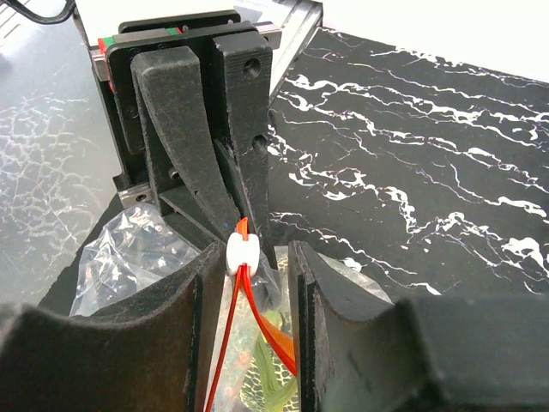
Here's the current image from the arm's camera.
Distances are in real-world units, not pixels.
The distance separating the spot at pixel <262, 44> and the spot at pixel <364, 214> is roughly 30.8 centimeters.
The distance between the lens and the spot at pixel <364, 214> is 40.8 centimeters.
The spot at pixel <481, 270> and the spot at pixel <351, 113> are 25.7 centimeters apart.
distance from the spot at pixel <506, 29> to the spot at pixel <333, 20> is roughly 25.4 centimeters
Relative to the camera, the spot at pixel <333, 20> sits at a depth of 56.4 centimeters.
